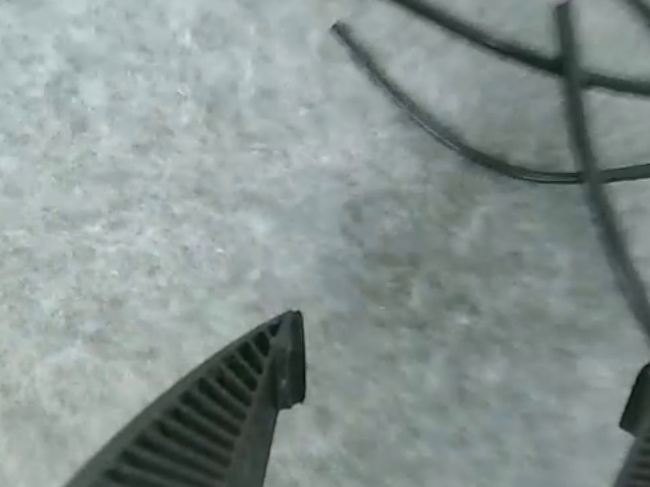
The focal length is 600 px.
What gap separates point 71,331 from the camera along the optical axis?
0.17m

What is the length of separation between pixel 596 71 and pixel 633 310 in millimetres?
73

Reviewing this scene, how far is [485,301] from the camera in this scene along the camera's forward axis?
0.568ft

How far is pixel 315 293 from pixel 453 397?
0.163 feet

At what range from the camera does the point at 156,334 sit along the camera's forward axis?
0.17 metres

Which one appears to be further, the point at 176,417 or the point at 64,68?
the point at 64,68

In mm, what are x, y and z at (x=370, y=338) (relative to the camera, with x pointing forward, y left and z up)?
(173, -13, -27)

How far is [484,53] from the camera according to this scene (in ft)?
0.59

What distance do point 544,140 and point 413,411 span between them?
8.9cm

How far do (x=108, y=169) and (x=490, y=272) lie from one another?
115mm

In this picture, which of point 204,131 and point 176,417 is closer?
point 176,417

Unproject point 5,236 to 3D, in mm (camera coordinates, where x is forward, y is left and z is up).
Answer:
(176, 90, 2)

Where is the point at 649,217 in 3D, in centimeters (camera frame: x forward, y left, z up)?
(17.4, -9.6, 0.8)

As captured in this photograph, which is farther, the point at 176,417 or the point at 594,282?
the point at 594,282

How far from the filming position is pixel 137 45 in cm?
18.0

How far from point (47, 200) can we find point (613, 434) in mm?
175

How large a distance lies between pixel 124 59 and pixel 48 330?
8.1cm

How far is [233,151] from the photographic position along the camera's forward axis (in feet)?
0.58

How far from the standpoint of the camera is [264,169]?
177mm

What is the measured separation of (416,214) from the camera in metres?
0.18

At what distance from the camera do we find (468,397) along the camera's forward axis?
17.1cm
